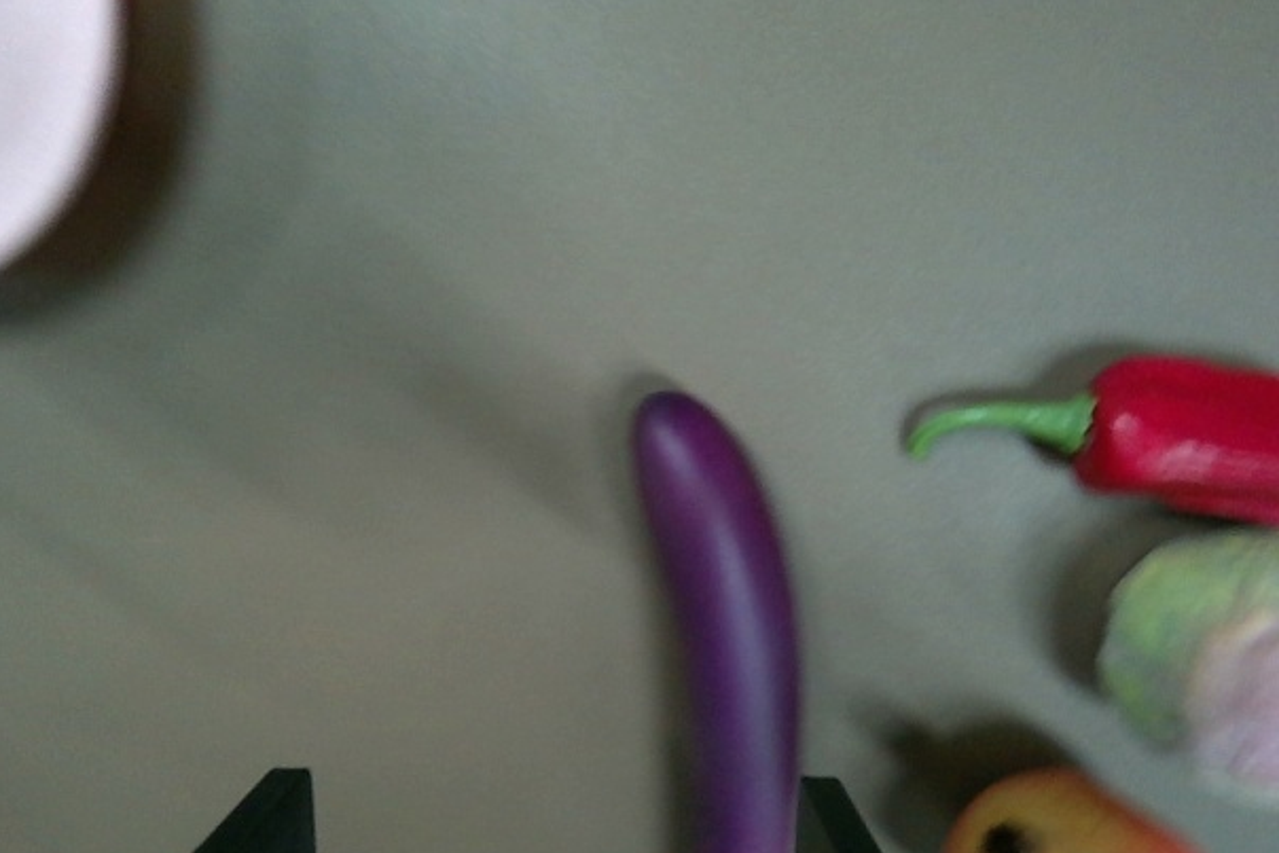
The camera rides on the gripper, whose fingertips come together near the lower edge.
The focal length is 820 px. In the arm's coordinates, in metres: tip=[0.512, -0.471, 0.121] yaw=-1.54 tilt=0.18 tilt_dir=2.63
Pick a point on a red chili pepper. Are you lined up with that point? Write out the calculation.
Red chili pepper: pixel (1178, 430)
Going straight down, the gripper lands at: (612, 602)
Error right in the image ≈ 0.159 m
Error up in the image ≈ 0.064 m
Image right, in the arm's axes = (cos(yaw), sin(yaw)) = (cos(-1.54), sin(-1.54)) = (0.031, -1.000)
Image up, in the arm's axes = (-sin(yaw), cos(yaw)) = (1.000, 0.031)
Move = error right × image right + error up × image up = 0.159 × (0.031, -1.000) + 0.064 × (1.000, 0.031) = (0.069, -0.157) m
Goal = tip + move = (0.512, -0.471) + (0.069, -0.157) = (0.581, -0.628) m
Distance to move = √(0.069² + (-0.157)²) = 0.171 m
Lined up (within 0.02 m)? 0.171 ≥ 0.02, so no
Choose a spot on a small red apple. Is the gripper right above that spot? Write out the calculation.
Small red apple: pixel (1055, 851)
Going straight down, the gripper lands at: (612, 602)
Error right in the image ≈ 0.133 m
Error up in the image ≈ -0.057 m
Image right, in the arm's axes = (cos(yaw), sin(yaw)) = (cos(-1.54), sin(-1.54)) = (0.031, -1.000)
Image up, in the arm's axes = (-sin(yaw), cos(yaw)) = (1.000, 0.031)
Move = error right × image right + error up × image up = 0.133 × (0.031, -1.000) + (-0.057) × (1.000, 0.031) = (-0.053, -0.135) m
Goal = tip + move = (0.512, -0.471) + (-0.053, -0.135) = (0.459, -0.606) m
Distance to move = √((-0.053)² + (-0.135)²) = 0.145 m
Lined up (within 0.02 m)? 0.145 ≥ 0.02, so no
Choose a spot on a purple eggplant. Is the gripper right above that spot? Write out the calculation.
Purple eggplant: pixel (708, 509)
Going straight down, the gripper lands at: (612, 602)
Error right in the image ≈ 0.032 m
Error up in the image ≈ 0.042 m
Image right, in the arm's axes = (cos(yaw), sin(yaw)) = (cos(-1.54), sin(-1.54)) = (0.031, -1.000)
Image up, in the arm's axes = (-sin(yaw), cos(yaw)) = (1.000, 0.031)
Move = error right × image right + error up × image up = 0.032 × (0.031, -1.000) + 0.042 × (1.000, 0.031) = (0.043, -0.031) m
Goal = tip + move = (0.512, -0.471) + (0.043, -0.031) = (0.555, -0.502) m
Distance to move = √(0.043² + (-0.031)²) = 0.053 m
Lined up (within 0.02 m)? 0.053 ≥ 0.02, so no
